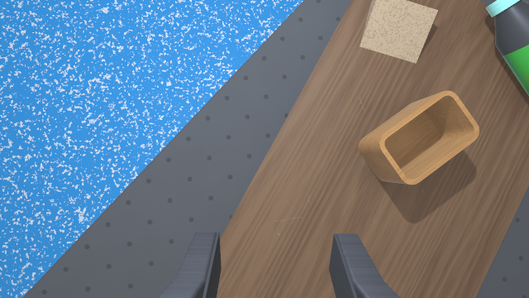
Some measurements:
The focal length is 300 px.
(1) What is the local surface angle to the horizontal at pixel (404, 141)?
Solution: ~0°
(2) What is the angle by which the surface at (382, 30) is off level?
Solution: ~20°
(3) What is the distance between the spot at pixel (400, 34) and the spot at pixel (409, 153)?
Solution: ~13.3 cm
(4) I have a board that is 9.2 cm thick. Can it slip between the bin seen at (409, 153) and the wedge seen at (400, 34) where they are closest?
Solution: no
